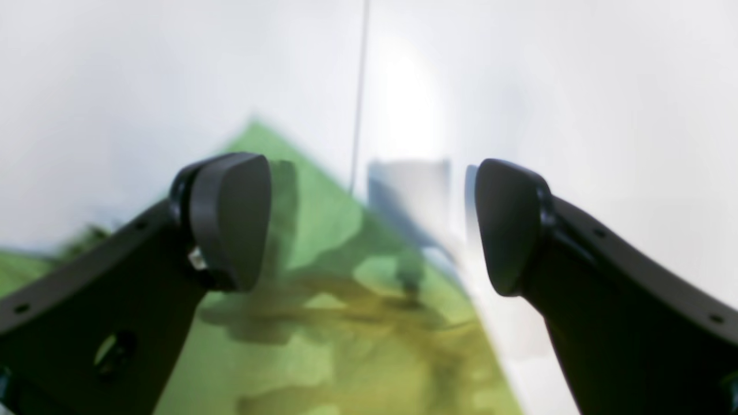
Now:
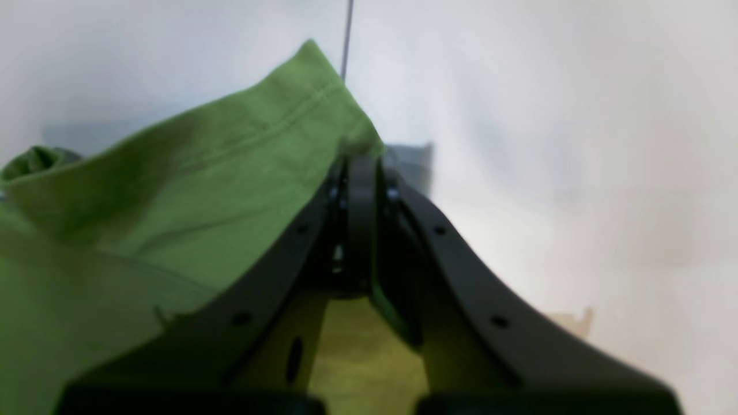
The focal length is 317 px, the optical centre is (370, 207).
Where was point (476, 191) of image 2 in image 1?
[461, 260]
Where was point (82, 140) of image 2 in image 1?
hidden
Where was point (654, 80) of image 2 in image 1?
[604, 171]
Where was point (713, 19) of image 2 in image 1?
[651, 122]
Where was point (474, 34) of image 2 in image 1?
[453, 139]
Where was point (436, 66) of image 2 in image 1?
[424, 163]
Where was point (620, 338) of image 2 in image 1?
hidden
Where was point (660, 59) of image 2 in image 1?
[608, 154]
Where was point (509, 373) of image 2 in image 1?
on the gripper
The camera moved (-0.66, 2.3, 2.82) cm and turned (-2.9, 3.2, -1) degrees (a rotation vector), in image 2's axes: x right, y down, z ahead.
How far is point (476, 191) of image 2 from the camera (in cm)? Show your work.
Same point in image 1: (461, 260)
Lens distortion: small
Without the rotation = (461, 260) rotated by (2.9, -3.2, 1) degrees = (441, 244)
Shift in y = 244 - 191 = 53 px
Pixels from centre = 244 - 207 = 37 px
Depth = (focal length × move down - pixels from centre × move ahead) / shift = (317 × 2.3 - 37 × 2.82) / 53 = (729.1 - 104.34) / 53 = 624.76 / 53 = 11.8 cm
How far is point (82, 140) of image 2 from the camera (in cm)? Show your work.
Same point in image 1: hidden, so can't triangulate
Estimated depth ≈ 12.2 cm
